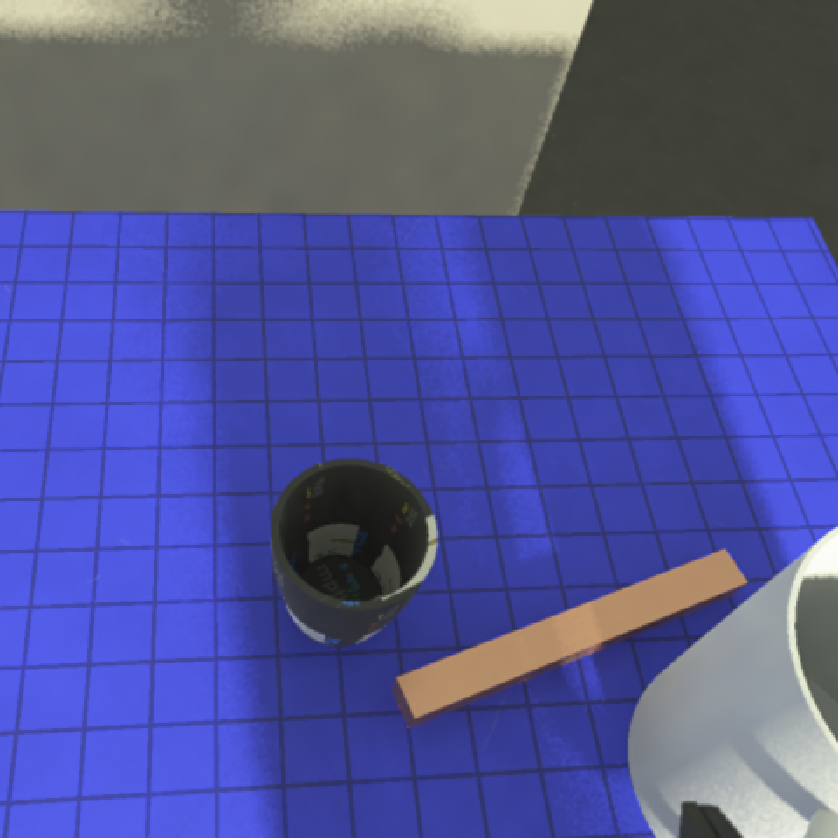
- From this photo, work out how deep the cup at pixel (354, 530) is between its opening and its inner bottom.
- 4.8 cm
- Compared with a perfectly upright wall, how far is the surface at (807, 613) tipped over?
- 1°
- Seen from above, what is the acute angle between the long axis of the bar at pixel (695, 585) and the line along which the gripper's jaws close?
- 22°
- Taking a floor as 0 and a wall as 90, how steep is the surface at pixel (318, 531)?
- 79°
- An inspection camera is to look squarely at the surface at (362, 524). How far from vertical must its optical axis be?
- 80°
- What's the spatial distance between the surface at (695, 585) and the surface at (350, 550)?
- 11.2 cm
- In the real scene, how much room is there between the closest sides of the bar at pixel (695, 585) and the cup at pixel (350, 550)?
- 1.4 cm
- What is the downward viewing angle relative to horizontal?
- 55°
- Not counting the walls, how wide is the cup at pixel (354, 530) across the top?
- 4.1 cm
